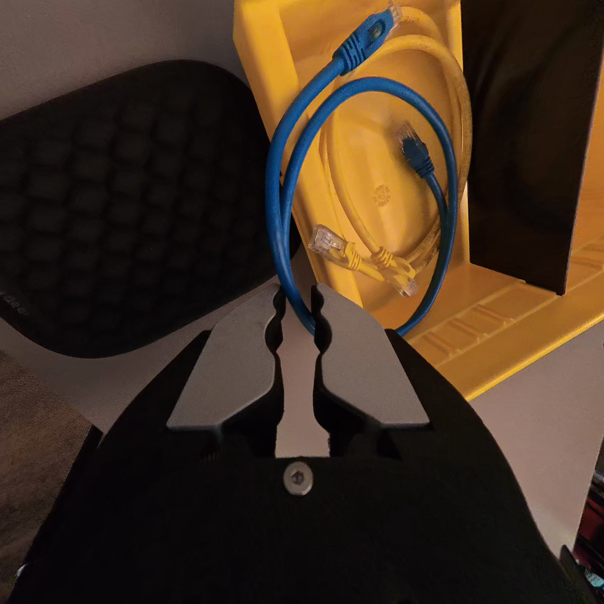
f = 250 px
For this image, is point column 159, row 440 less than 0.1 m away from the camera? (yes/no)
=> Yes.
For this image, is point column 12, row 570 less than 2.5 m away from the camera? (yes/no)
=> Yes.
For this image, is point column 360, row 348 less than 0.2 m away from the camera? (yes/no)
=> Yes.
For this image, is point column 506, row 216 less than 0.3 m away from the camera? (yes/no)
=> Yes.
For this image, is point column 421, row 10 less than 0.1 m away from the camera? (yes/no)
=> No.
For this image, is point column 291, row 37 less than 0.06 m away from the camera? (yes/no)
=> No.
